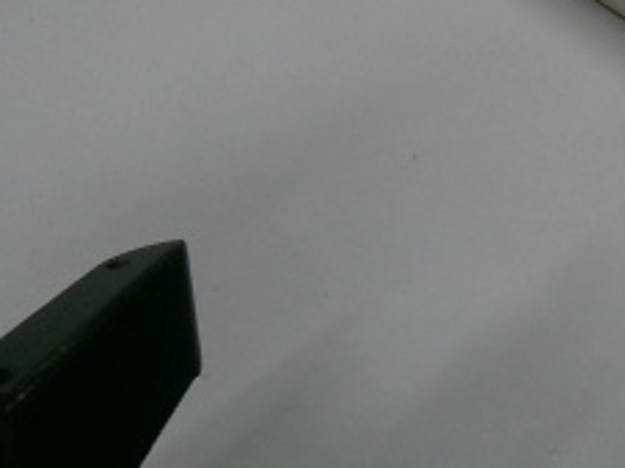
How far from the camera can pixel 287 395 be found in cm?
12.4

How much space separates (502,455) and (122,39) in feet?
0.511

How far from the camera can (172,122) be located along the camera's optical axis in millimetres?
168

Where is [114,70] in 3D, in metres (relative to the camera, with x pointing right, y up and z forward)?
(-0.055, 0.047, 0.180)

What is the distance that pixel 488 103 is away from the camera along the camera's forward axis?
6.35 inches

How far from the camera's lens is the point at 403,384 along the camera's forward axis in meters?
0.122

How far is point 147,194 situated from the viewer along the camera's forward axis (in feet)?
0.510

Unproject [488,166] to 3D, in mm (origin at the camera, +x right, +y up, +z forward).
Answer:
(46, 18, 150)

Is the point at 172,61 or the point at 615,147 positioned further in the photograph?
the point at 172,61

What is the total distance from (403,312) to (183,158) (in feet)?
0.232

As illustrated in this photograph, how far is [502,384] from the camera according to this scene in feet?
0.393

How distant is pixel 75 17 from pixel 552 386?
6.80 inches

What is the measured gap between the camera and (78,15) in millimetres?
195

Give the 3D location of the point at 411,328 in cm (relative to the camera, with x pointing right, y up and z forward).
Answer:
(2.2, -2.1, 12.9)

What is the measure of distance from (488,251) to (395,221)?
0.078ft

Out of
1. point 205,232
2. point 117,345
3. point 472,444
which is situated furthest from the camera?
point 205,232

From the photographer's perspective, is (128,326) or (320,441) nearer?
(128,326)

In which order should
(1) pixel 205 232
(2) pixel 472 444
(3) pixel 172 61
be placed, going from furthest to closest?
(3) pixel 172 61, (1) pixel 205 232, (2) pixel 472 444

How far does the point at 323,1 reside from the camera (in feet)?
0.625

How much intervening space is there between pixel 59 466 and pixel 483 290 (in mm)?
92

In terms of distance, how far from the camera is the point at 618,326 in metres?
0.123

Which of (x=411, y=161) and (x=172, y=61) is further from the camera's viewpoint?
(x=172, y=61)
